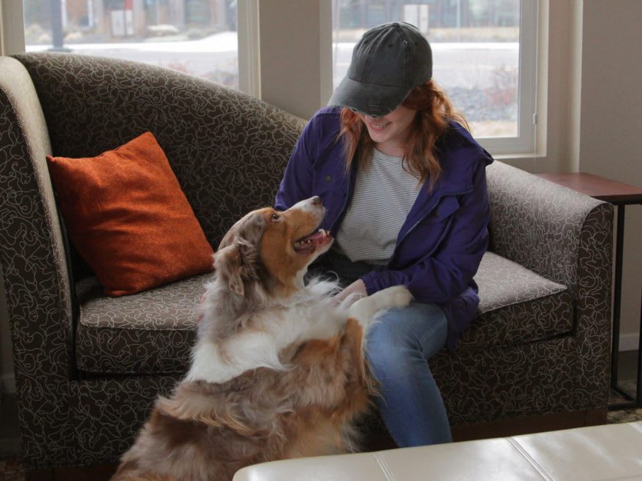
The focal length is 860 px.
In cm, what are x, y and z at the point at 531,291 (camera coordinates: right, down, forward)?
(61, 15, 248)

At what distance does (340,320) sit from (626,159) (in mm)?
1806

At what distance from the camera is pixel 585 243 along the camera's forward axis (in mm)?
2460

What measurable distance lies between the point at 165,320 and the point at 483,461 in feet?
3.62

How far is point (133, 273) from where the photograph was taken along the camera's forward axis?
2.52 m

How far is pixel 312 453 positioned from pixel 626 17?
86.1 inches

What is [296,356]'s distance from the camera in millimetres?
1954

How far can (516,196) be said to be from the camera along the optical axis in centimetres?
279

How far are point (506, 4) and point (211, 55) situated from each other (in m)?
1.18

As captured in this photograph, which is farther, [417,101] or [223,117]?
[223,117]

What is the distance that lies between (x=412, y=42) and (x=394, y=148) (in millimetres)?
340

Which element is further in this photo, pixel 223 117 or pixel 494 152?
pixel 494 152

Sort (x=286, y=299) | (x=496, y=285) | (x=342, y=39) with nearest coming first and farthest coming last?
(x=286, y=299) < (x=496, y=285) < (x=342, y=39)

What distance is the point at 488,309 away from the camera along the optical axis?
7.88ft

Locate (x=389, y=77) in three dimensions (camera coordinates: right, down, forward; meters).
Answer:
(0.16, -0.39, 2.05)

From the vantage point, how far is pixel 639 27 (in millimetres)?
3244

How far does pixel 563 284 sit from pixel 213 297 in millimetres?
1126

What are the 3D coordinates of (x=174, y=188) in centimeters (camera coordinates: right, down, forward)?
(-47, -17, 276)

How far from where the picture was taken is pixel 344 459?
1.46m

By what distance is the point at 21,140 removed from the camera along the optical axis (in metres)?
2.17

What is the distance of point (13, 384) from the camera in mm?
3089

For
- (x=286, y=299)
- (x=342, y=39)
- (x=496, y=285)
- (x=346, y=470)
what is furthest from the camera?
(x=342, y=39)

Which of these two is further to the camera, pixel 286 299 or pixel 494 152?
pixel 494 152
